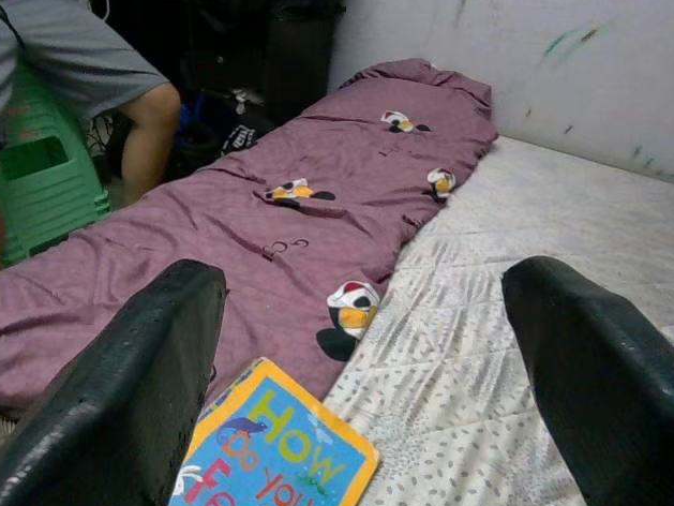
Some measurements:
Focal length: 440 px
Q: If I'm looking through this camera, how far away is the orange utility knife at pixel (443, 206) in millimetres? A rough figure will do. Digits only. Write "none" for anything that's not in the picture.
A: none
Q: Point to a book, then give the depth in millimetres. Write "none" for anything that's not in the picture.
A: (273, 451), 412mm
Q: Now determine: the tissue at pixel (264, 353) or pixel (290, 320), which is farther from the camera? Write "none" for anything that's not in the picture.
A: none
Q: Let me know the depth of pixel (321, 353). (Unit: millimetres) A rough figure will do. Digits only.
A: 524
